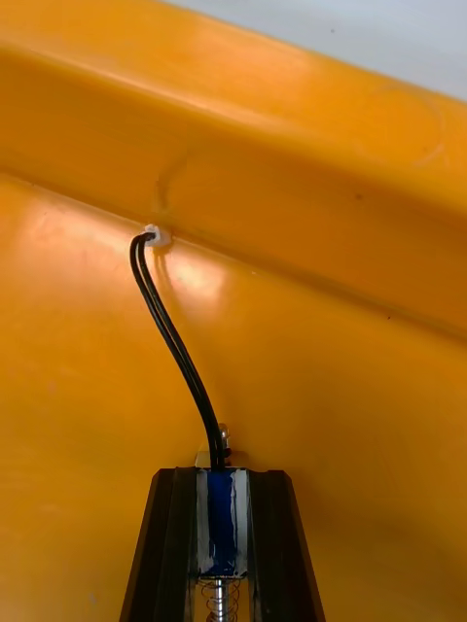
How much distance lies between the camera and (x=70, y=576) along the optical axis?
11.1 centimetres

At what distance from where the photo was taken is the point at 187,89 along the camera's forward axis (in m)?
0.055

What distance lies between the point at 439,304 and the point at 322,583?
0.087 meters

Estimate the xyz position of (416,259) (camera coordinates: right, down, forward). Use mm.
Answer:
(37, -8, 74)

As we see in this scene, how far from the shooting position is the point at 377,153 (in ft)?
0.174

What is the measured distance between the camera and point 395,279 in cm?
8.8

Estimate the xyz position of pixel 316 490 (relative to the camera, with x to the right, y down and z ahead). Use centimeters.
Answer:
(2.7, 5.6, 11.2)

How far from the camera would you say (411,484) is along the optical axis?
11.2 cm

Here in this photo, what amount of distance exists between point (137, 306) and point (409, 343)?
0.084 metres

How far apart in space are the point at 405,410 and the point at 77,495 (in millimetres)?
102

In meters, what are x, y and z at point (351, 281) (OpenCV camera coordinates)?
(0.034, -0.005, 0.101)

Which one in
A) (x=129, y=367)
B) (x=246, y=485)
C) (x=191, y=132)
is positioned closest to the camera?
(x=191, y=132)

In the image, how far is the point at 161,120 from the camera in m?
0.060

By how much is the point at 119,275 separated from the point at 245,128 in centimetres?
7.6

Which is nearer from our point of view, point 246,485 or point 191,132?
point 191,132

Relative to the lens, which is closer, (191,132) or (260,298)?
(191,132)

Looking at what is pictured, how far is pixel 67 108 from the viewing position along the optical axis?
6.7 centimetres

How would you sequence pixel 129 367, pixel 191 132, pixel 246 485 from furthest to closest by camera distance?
pixel 129 367 > pixel 246 485 > pixel 191 132

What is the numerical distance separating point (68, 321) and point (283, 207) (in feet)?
0.259

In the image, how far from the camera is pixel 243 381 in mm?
116

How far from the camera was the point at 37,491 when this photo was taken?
114 mm

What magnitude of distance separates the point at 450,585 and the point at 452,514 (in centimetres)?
1.9

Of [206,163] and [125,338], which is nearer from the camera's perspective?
[206,163]
